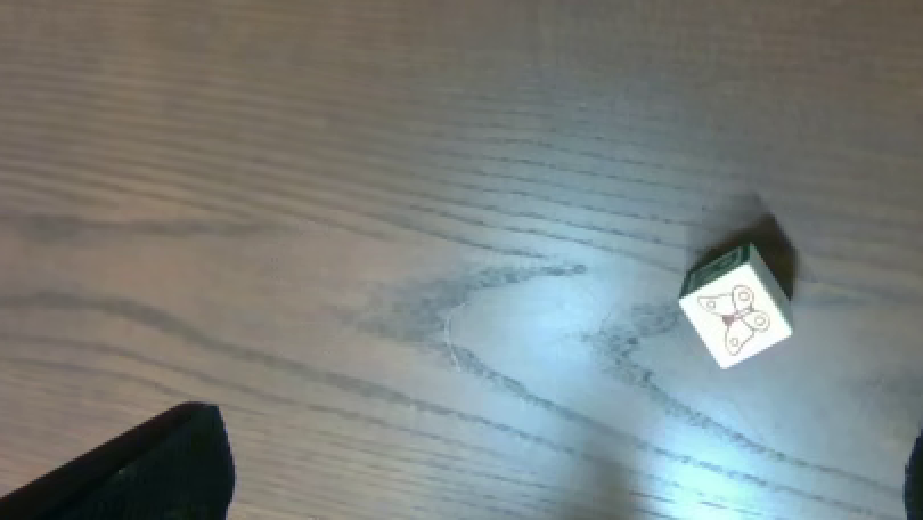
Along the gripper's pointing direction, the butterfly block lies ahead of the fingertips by 0.146 m.
